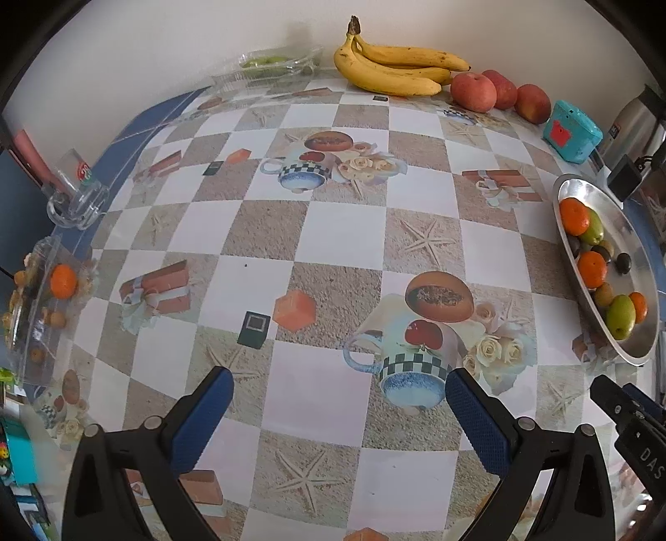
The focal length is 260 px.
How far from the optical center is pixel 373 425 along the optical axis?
143 mm

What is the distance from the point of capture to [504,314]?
164 mm

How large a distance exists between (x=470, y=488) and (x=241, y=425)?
16.3 centimetres

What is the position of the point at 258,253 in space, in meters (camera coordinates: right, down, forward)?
(-0.062, -0.031, 0.194)

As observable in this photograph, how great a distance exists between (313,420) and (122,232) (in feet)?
0.981

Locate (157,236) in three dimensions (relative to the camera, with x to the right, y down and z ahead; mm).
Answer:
(-185, -57, 211)

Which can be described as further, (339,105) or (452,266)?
(339,105)

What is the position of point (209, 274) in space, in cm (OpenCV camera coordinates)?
(-10.4, -1.5, 19.0)

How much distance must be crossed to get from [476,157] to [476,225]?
0.106m

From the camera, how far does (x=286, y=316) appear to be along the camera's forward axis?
17.3 centimetres

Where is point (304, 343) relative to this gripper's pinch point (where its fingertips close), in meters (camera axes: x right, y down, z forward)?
(-0.021, -0.002, 0.034)

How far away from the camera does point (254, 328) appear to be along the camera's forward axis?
0.170 meters

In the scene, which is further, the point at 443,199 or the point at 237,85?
the point at 237,85

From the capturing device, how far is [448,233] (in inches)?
7.60

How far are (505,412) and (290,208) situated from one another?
207 millimetres

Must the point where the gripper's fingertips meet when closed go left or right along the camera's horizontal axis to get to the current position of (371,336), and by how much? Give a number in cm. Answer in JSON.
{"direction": "right", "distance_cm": 2.2}

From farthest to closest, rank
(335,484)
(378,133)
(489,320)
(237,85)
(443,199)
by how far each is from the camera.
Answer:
(237,85), (378,133), (443,199), (489,320), (335,484)

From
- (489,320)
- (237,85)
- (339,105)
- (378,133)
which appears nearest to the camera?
(489,320)

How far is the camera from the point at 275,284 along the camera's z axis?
7.21 inches

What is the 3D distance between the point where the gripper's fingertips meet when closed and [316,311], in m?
0.050

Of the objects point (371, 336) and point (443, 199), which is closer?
point (371, 336)

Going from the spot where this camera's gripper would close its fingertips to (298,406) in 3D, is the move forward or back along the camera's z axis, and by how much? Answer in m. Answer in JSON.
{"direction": "forward", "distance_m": 0.019}

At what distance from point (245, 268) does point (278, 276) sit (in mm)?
29

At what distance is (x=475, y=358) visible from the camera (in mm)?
153

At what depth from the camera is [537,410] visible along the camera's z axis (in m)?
0.133

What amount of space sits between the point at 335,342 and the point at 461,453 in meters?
0.117

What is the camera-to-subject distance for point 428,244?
0.190 meters
